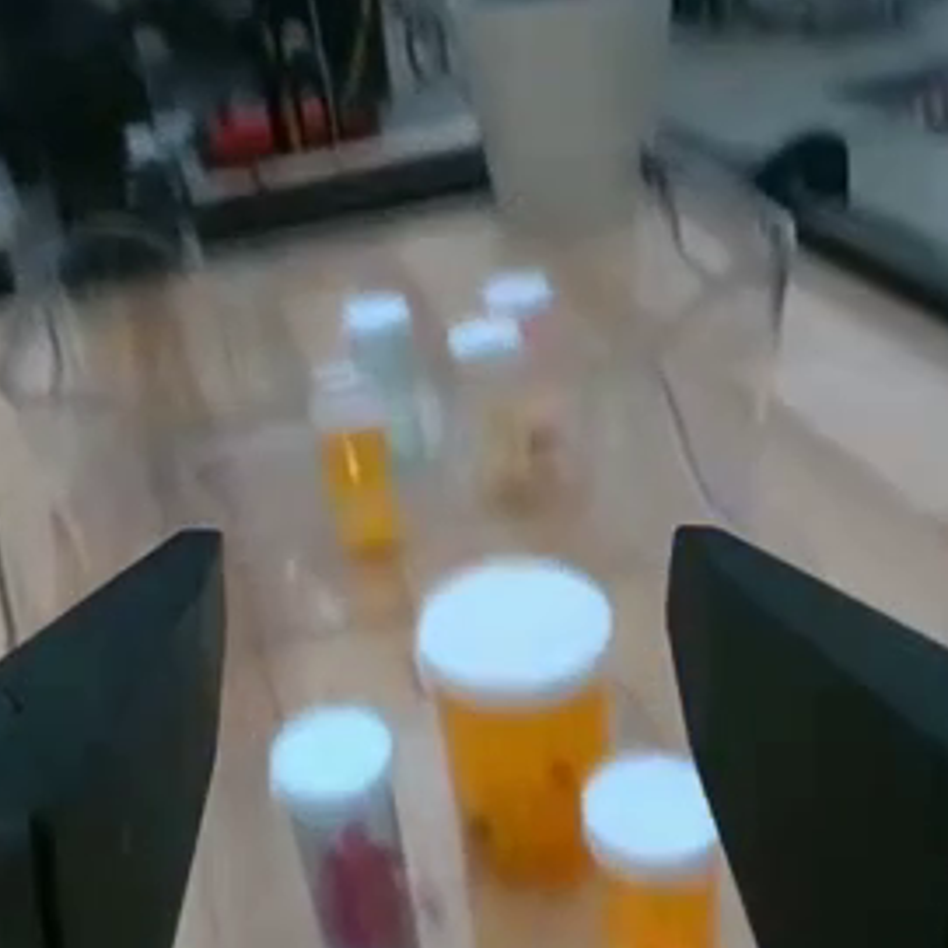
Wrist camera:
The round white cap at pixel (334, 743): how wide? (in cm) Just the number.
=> 2.6
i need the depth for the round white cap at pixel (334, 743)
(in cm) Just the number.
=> 25.3
